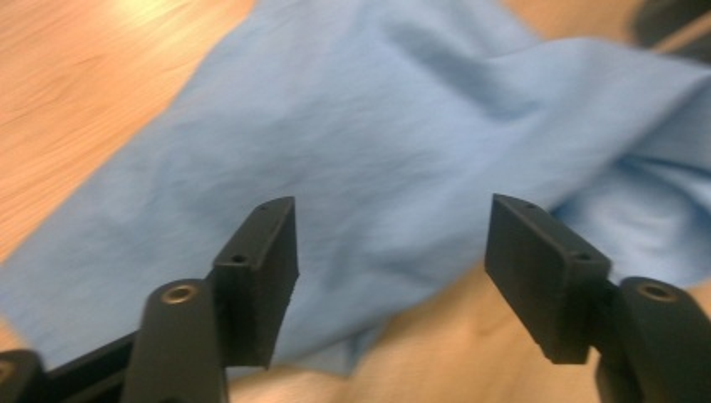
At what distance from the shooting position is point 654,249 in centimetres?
12.4

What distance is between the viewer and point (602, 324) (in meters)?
0.066

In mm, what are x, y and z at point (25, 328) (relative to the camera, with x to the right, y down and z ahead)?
(-133, 52, 146)

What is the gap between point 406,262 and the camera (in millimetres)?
141

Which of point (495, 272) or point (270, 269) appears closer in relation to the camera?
point (270, 269)

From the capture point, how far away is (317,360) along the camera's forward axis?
134mm

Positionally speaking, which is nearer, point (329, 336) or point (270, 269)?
point (270, 269)

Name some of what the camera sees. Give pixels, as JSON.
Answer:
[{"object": "cloth", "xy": [352, 143]}]

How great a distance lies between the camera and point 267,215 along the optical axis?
91 mm

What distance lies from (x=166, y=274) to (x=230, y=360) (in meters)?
0.097

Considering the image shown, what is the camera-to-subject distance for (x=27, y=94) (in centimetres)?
22.1

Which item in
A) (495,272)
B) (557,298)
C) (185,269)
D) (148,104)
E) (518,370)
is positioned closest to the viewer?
(557,298)

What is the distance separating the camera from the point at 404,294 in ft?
0.455

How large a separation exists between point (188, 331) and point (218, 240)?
0.110 metres

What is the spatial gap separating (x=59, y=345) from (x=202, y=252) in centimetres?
6.2

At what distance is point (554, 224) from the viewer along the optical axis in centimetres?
8.2

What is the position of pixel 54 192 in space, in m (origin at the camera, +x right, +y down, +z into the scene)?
(-0.151, -0.004, 0.181)
